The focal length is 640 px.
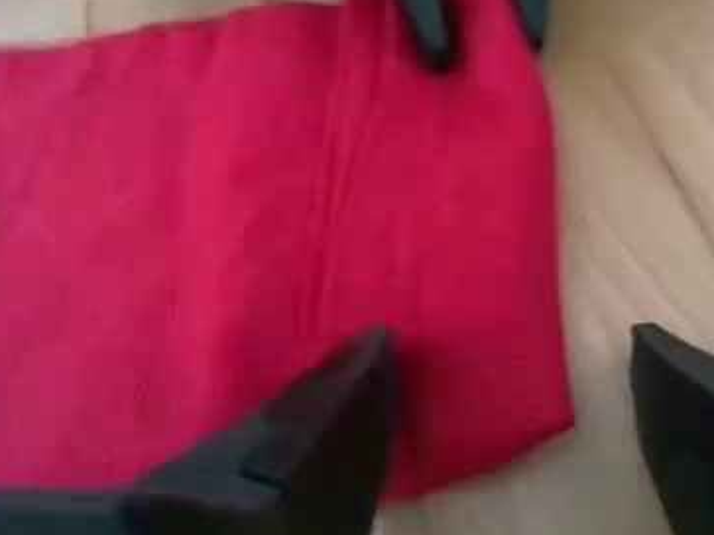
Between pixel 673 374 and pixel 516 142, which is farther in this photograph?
pixel 516 142

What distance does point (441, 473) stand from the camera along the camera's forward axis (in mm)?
107

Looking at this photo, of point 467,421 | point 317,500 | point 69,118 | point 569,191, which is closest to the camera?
point 317,500

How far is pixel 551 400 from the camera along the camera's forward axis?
106 mm

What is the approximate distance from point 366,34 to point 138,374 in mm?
89

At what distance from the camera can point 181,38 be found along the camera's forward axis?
169 millimetres

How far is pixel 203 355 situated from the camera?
12.4 cm

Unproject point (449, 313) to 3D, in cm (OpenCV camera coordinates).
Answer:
(1.7, 0.8, 11.6)

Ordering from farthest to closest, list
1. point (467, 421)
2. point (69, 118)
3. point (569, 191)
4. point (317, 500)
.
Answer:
point (69, 118) → point (569, 191) → point (467, 421) → point (317, 500)

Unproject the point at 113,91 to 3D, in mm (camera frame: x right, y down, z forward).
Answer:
(-59, -43, 166)

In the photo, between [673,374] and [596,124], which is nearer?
[673,374]

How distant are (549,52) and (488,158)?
42mm

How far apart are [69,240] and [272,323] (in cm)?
5.4

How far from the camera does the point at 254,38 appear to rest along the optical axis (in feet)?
0.520

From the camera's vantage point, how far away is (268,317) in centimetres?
12.5

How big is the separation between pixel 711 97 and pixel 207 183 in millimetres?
113

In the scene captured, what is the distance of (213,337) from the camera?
0.408 ft

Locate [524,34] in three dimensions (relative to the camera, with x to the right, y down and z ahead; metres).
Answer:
(0.037, -0.052, 0.137)

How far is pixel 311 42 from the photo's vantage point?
0.153 meters

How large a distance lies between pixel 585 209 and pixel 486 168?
0.075 feet

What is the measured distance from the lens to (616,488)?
103 millimetres

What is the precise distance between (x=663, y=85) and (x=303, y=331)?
9.7 centimetres

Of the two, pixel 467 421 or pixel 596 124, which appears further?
pixel 596 124
